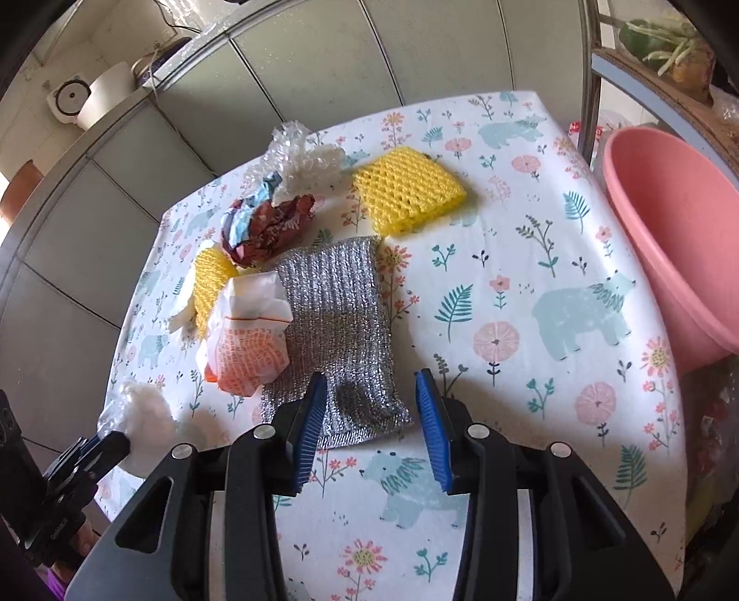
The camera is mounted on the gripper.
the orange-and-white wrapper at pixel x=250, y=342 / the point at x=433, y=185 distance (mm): 143
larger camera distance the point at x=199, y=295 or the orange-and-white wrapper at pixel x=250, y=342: point at x=199, y=295
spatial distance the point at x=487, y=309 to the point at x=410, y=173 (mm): 107
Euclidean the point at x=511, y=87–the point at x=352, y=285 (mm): 993
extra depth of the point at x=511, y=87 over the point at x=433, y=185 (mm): 485
